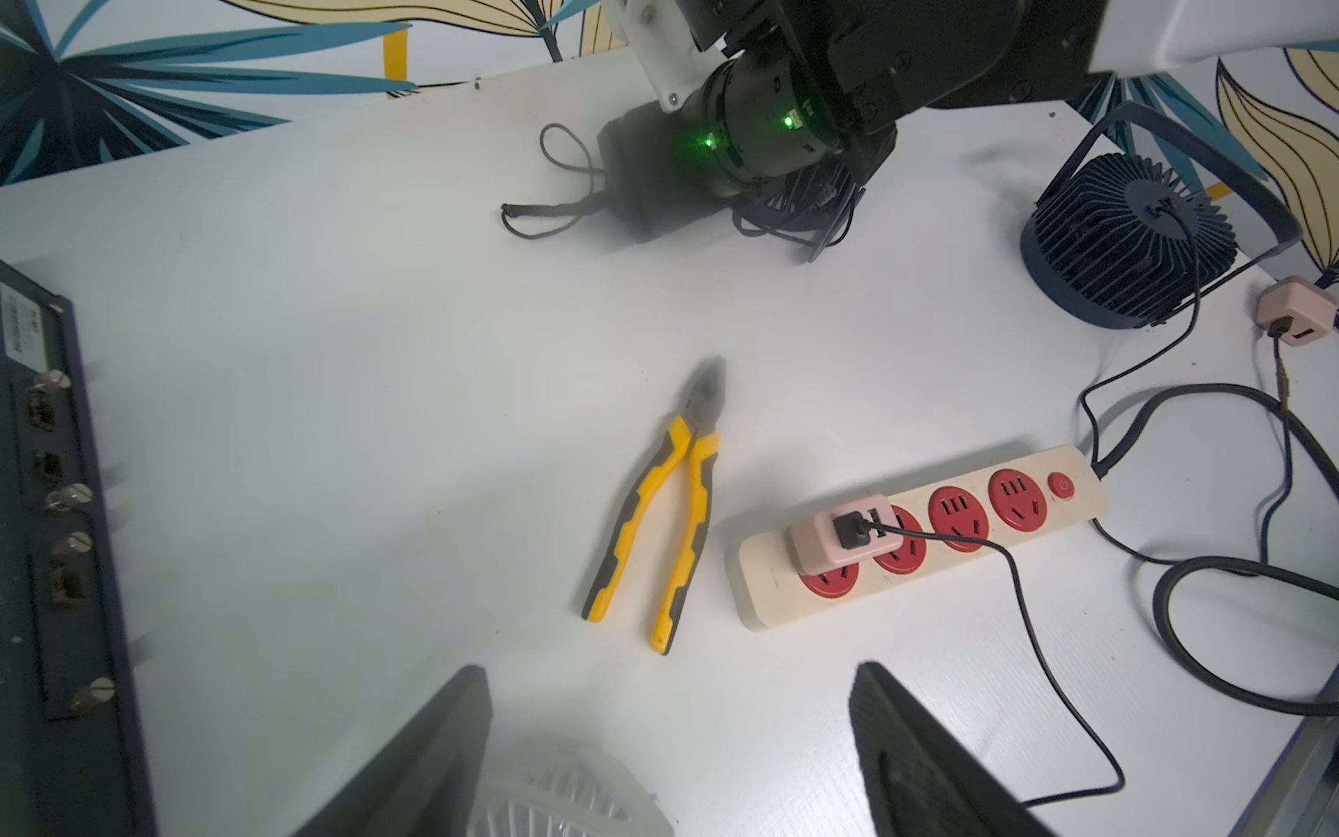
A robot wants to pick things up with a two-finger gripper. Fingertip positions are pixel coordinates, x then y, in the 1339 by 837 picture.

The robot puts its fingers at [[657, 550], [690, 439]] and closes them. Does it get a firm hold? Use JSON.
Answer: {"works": false, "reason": "finger_hits_object"}

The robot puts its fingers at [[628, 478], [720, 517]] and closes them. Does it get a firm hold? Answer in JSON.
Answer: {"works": true}

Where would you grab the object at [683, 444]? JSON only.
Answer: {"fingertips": [[622, 470], [727, 513]]}

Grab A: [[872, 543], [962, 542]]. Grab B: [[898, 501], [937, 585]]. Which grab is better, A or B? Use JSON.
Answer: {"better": "B", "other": "finger_hits_object"}

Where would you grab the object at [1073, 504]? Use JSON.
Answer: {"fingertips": [[907, 472], [961, 587]]}

